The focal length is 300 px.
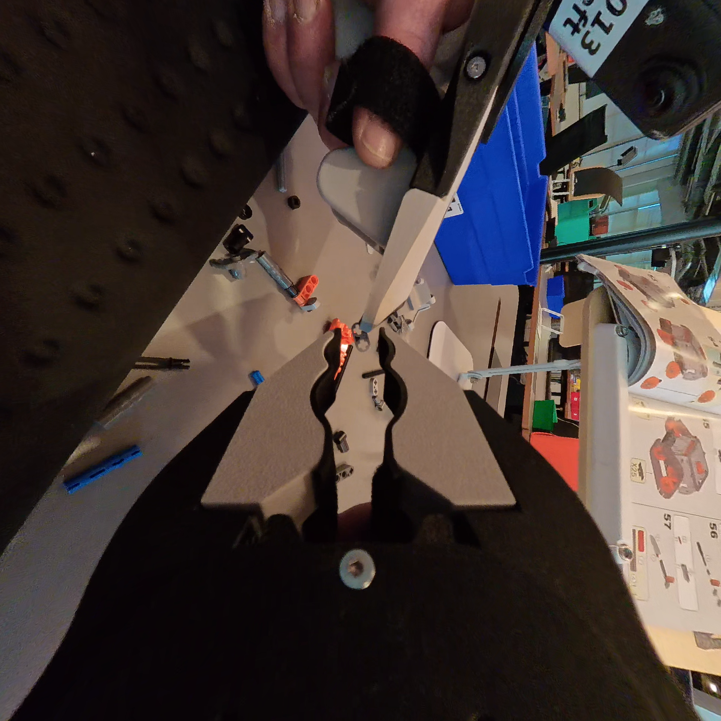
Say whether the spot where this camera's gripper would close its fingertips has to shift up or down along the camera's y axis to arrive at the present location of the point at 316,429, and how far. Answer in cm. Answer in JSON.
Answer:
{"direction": "down", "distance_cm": 3.3}

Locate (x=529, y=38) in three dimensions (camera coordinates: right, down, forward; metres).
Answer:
(0.059, -0.113, 0.106)

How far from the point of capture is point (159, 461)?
13.6 centimetres

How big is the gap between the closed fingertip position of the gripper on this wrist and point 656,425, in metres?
0.305

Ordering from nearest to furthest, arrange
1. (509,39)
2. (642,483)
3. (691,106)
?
(509,39), (691,106), (642,483)

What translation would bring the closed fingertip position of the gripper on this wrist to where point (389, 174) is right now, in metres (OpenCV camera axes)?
(0.012, -0.063, -0.026)

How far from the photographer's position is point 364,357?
260 mm

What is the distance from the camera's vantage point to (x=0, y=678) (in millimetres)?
100

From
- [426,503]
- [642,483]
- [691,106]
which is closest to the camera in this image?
[426,503]

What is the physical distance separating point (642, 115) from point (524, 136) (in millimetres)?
350

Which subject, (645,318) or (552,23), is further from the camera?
(645,318)

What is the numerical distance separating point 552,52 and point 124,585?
196.8 centimetres

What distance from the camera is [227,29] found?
0.139 meters

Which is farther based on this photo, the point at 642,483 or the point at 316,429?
the point at 642,483

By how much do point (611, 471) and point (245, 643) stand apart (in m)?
0.317

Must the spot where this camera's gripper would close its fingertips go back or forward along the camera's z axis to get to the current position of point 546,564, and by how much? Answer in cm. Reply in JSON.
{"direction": "back", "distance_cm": 9.9}

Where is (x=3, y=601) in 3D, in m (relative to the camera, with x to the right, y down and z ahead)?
(-0.118, 0.080, 0.100)

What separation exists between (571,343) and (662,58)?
7.047 ft

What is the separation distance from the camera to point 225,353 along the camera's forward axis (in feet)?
0.529

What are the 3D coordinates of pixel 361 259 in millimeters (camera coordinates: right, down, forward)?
(0, -86, 256)

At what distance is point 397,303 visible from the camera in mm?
143

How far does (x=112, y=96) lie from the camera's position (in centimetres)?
10.6

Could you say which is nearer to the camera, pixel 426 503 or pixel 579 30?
pixel 426 503

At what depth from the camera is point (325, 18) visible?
0.404ft

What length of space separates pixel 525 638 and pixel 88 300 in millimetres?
142

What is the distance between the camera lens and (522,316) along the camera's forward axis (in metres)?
2.276
